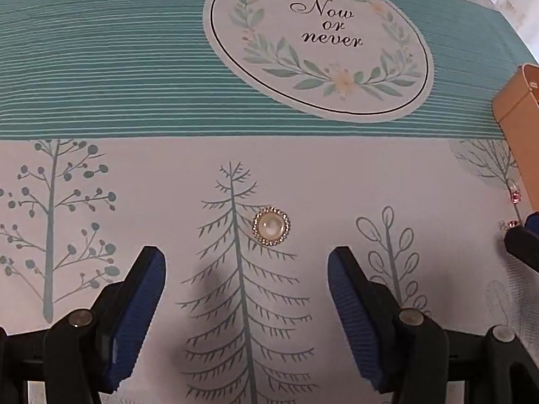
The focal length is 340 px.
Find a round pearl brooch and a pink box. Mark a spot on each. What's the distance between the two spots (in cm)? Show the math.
Round pearl brooch: pixel (271, 228), depth ≈ 18.7 cm
Pink box: pixel (524, 113), depth ≈ 22.4 cm
Offset across the image ≈ 25.1 cm
Depth offset = 22.4 − 18.7 = 3.7 cm
Distance = √(offset across the image² + depth offset²) = √(25.1² + 3.7²) = 25.4 cm
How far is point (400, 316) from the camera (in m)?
0.07
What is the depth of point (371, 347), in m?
0.07
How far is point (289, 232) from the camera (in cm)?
18.8
